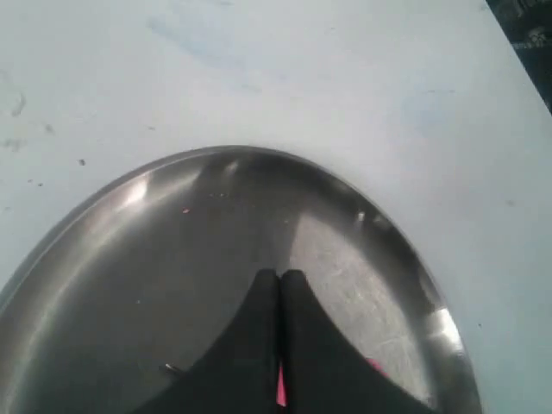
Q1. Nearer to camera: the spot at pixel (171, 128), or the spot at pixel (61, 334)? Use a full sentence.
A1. Of the spot at pixel (171, 128) and the spot at pixel (61, 334), the shallower in depth is the spot at pixel (61, 334).

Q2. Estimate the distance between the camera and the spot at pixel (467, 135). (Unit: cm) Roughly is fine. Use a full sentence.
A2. The z-distance from the camera to the spot at pixel (467, 135) is 40 centimetres.

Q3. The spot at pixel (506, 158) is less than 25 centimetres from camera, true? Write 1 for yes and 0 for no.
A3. 0

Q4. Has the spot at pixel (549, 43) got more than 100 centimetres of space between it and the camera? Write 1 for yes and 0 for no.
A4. 1

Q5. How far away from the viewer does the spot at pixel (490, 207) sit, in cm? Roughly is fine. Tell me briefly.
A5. The spot at pixel (490, 207) sits 37 centimetres from the camera.

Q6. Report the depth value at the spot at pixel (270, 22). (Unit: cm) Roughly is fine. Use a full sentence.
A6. The depth at the spot at pixel (270, 22) is 30 centimetres.

